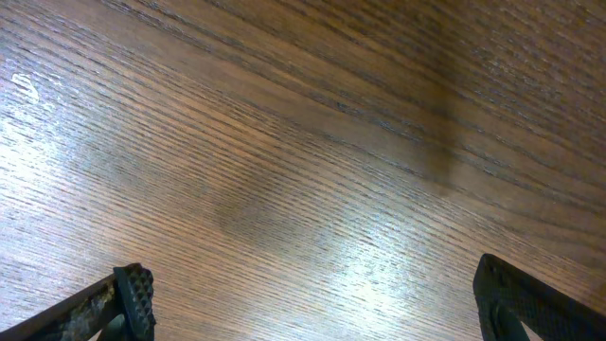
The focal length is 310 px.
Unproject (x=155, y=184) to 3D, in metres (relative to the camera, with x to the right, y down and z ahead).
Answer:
(-0.052, 0.004, 0.108)

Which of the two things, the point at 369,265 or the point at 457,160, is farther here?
the point at 369,265

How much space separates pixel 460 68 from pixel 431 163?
0.03 meters

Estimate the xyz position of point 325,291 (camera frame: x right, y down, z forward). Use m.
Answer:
(0.009, 0.051, 0.132)

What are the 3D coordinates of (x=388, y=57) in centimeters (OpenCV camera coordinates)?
(2.5, -3.3, 8.9)

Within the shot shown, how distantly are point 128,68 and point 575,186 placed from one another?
0.15m

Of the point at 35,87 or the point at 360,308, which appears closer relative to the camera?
the point at 35,87

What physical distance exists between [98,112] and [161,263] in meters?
0.06

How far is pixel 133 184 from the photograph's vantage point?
0.11m

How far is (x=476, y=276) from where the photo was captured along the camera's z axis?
0.09 meters

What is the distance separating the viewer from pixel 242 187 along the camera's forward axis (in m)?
0.11

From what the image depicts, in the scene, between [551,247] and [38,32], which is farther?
[551,247]

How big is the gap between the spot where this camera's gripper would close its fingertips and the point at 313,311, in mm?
51

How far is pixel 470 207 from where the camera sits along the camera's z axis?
0.11 meters

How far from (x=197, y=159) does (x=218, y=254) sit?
4.1 cm

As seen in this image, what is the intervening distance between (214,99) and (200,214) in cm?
4.4

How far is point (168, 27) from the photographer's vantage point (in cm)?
8.5

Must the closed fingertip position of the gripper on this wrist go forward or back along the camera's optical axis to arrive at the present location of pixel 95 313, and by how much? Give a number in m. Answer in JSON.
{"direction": "back", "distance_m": 0.027}

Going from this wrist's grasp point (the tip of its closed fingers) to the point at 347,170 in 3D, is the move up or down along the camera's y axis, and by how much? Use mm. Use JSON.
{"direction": "up", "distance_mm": 34}

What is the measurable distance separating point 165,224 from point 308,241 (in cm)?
5.5

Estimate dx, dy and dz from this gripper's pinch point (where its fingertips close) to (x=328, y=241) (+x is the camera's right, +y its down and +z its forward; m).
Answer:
(0.010, -0.007, 0.024)

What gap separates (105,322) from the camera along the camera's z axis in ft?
0.23

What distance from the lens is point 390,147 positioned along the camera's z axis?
10.1 cm

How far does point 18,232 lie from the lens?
0.12m

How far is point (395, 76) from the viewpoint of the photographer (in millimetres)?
91
